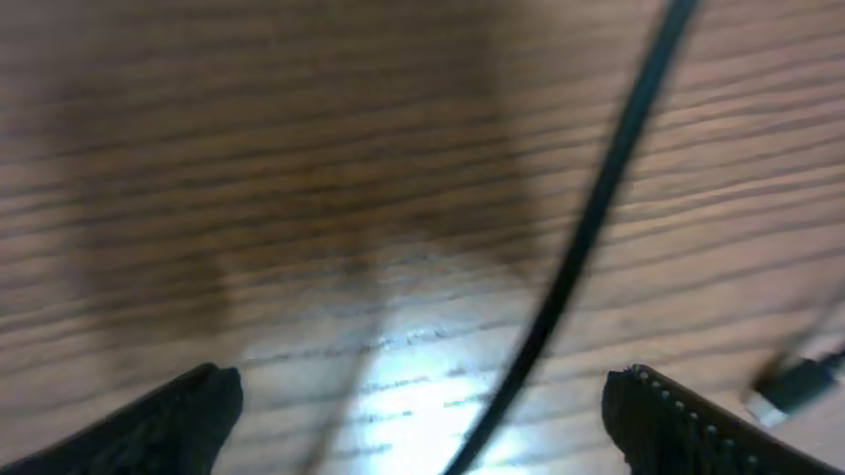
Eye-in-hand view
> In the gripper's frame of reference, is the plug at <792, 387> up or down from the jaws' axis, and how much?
down 1.6 in
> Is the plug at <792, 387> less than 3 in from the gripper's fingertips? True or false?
false
